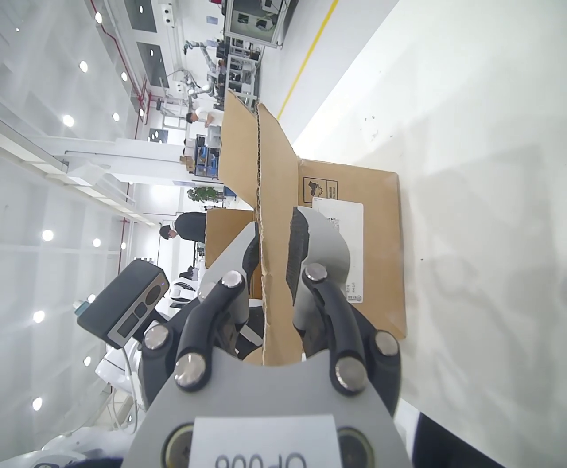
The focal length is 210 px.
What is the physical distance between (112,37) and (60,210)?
5435mm

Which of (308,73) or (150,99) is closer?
(308,73)

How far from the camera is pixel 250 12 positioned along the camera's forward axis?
272.4cm

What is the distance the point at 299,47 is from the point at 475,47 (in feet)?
9.46

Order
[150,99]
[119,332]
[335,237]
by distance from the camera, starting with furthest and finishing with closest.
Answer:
[150,99] > [119,332] > [335,237]

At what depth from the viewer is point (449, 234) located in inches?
9.02

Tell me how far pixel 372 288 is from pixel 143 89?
9700 millimetres

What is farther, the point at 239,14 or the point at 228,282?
the point at 239,14

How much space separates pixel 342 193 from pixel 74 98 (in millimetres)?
8110

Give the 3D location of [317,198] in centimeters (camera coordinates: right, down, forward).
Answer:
(4.6, -2.9, 24.6)

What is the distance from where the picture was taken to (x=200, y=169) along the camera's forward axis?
6625 millimetres

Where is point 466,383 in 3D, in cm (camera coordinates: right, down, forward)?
(19.5, 16.5, 19.8)

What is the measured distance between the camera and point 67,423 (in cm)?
495.4

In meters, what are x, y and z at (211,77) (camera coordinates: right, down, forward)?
(-1.484, -3.258, 4.621)

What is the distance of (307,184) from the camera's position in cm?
24.4

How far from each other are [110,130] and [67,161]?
2.16m

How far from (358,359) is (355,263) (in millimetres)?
211

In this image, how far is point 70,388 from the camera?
5.44 metres

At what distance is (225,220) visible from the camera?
1.446 ft

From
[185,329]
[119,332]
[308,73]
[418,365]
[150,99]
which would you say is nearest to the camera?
[185,329]

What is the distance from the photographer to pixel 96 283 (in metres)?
6.88

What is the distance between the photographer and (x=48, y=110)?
4522mm

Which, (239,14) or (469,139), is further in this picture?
(239,14)
